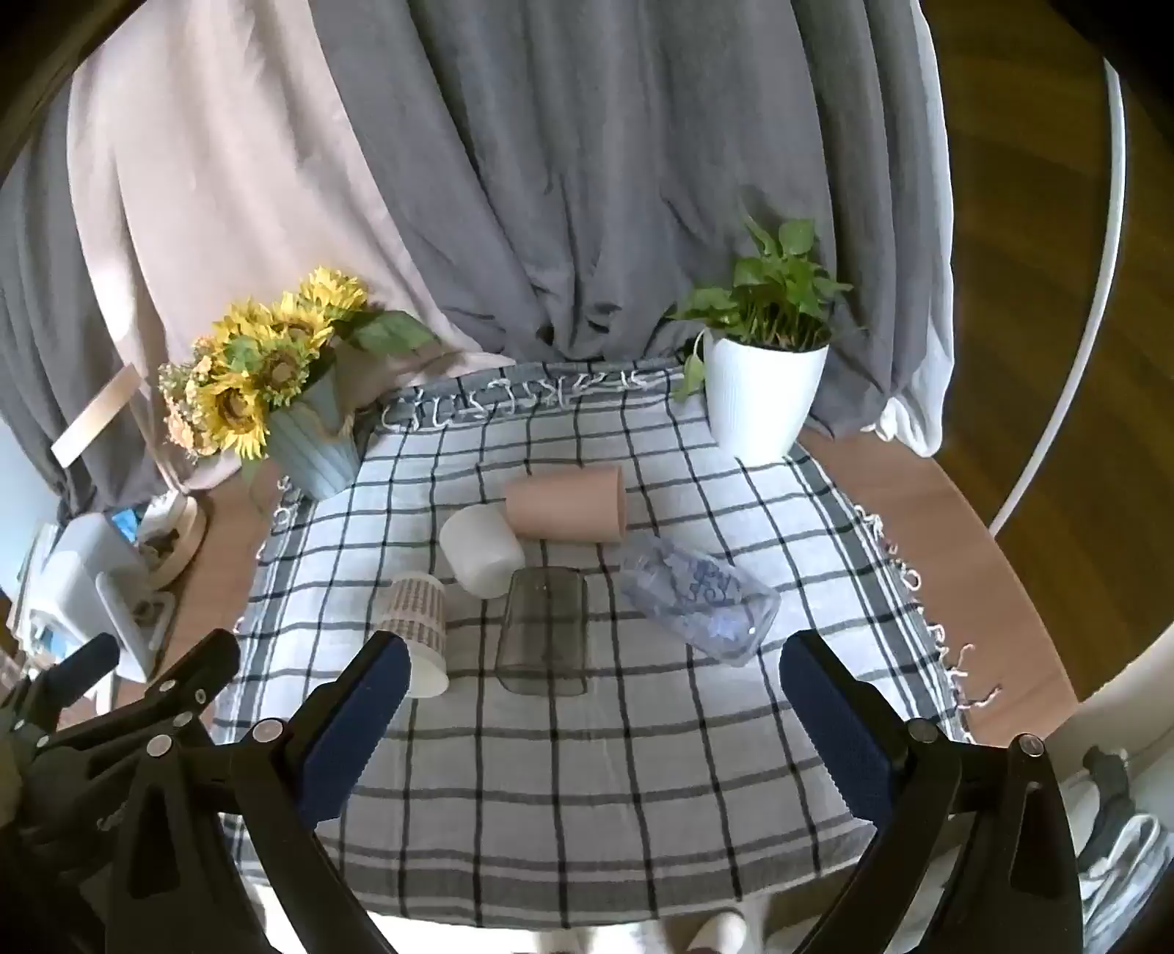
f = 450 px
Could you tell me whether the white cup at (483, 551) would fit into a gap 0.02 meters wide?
no
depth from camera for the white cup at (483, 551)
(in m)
0.372 meters
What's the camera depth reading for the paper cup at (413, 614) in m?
0.330 meters
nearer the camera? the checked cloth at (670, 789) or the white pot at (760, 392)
the checked cloth
